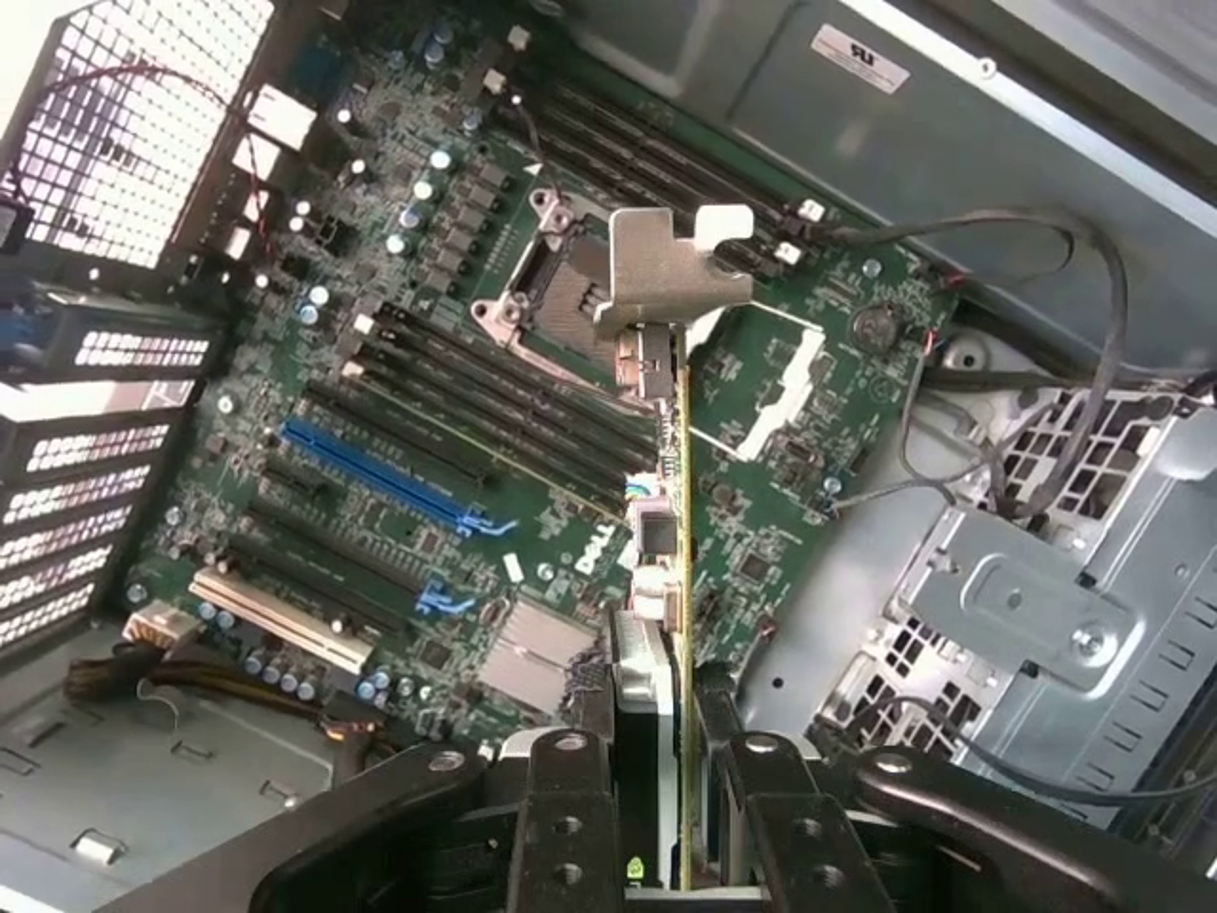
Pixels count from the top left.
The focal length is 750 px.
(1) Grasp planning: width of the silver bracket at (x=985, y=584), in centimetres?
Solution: 4.8 cm
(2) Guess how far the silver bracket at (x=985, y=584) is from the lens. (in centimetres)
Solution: 27.8 cm
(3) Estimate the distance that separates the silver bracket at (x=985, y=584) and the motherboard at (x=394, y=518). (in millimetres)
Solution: 251 mm
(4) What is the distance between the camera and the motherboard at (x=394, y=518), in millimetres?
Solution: 349 mm
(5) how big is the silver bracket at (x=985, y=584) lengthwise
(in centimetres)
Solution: 8.7 cm
